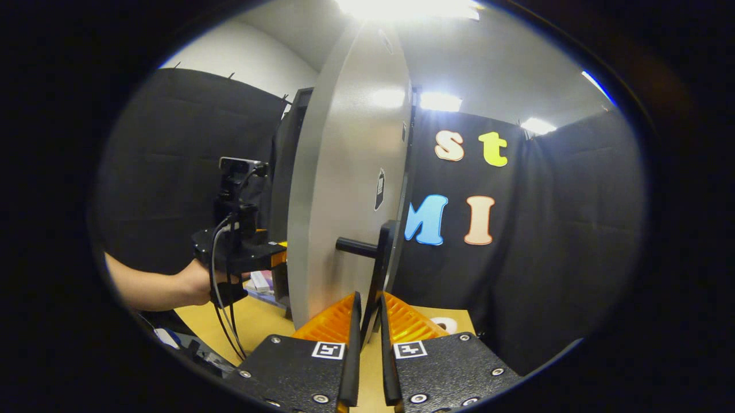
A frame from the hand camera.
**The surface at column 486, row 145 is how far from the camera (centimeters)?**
~91.4 centimeters

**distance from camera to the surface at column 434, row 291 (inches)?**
~33.7 inches

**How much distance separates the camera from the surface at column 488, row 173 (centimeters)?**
~88.1 centimeters

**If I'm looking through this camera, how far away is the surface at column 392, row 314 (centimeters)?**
~9.9 centimeters

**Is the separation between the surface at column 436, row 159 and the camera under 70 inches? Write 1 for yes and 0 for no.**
1

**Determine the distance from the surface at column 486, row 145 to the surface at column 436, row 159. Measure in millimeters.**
~370 millimeters

